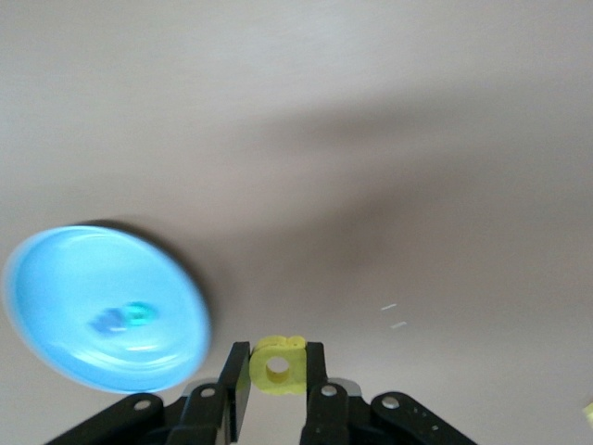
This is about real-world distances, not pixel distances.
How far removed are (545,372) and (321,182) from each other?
0.987 ft

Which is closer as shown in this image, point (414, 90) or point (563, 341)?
point (414, 90)

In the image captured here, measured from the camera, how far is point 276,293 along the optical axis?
1.148 ft

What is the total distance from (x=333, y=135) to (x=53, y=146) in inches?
9.58

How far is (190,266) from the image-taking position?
346mm

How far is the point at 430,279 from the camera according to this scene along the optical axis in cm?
33.1

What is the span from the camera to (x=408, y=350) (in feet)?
1.194

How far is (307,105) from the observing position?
0.919 ft

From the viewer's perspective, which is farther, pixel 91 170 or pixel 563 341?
pixel 563 341

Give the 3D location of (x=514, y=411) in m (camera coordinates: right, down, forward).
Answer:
(0.232, 0.199, 0.383)

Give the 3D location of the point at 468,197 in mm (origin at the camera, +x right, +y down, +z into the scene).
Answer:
(141, -24, 298)

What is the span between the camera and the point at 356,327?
14.10 inches

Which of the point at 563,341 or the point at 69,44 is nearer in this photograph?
the point at 69,44

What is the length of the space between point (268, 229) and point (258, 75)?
12.8 cm

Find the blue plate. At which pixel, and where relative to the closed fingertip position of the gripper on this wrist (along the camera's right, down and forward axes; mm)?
(56, 277), offset (-234, -11, 194)

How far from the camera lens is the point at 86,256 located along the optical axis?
345 millimetres

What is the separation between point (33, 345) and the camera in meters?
0.370

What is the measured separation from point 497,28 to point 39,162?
0.386 metres
